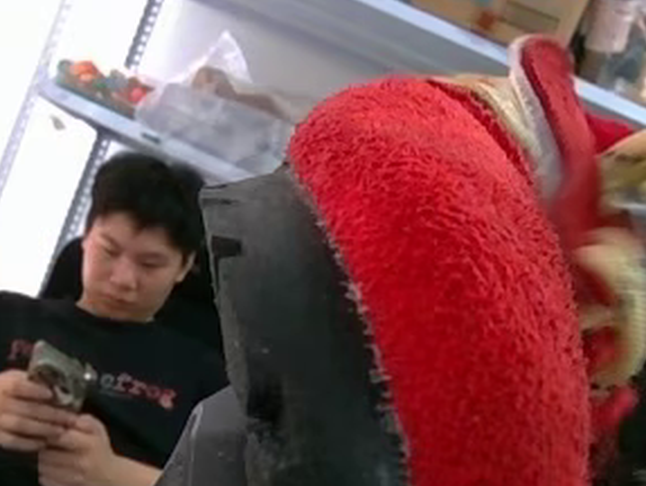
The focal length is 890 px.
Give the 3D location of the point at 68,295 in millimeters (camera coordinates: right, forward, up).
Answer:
(-413, 1414, -85)

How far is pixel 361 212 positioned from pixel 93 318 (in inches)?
49.90

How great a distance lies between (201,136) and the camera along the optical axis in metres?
1.533

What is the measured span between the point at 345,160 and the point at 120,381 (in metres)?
1.227

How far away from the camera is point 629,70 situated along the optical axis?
1.560 metres

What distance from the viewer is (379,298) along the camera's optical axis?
6.1 centimetres

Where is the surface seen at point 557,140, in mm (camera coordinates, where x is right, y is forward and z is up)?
(23, 92, 10)

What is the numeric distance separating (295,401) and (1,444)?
107.1 centimetres

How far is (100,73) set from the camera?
5.253 ft

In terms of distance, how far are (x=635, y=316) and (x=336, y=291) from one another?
3.8cm

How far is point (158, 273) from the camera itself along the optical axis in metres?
1.251

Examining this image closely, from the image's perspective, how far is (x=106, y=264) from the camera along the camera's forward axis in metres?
1.236

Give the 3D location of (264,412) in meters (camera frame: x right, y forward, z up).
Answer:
(-0.004, 0.062, -0.012)

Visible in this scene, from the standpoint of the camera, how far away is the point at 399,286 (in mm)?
61

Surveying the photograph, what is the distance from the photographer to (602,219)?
93mm

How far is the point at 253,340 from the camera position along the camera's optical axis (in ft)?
0.208

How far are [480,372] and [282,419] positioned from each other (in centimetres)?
1.4
